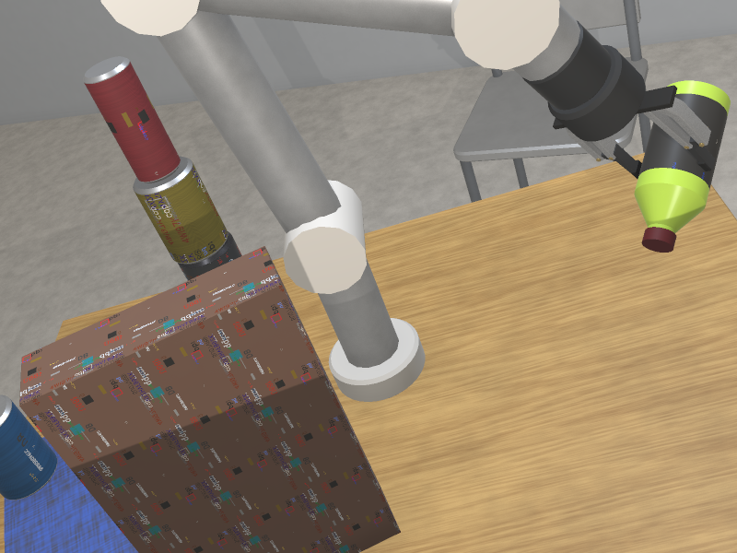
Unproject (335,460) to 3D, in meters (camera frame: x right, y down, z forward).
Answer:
(-0.028, 0.158, 0.724)

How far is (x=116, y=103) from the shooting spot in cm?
88.9

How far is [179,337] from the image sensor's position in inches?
24.11

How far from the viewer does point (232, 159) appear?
3568 mm

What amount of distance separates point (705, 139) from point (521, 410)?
0.32m

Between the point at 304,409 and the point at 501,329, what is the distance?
0.36m

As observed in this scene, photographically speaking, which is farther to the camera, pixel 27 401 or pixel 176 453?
pixel 176 453

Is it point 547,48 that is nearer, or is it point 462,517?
point 547,48

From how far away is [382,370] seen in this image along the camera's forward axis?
36.51 inches

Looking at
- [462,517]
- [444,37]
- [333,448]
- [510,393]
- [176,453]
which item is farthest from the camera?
[444,37]

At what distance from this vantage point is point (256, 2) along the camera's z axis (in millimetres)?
677

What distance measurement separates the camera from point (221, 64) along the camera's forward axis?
0.72m

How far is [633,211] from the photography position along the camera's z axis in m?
1.06

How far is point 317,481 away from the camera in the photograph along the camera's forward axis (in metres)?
0.73

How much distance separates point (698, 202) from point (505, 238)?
32.5 centimetres

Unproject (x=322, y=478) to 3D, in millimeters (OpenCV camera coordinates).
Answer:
(-39, 175, 730)

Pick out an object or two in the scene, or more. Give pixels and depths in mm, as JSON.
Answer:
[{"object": "box", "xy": [209, 422], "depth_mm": 661}]

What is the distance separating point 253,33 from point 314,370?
11.155 ft
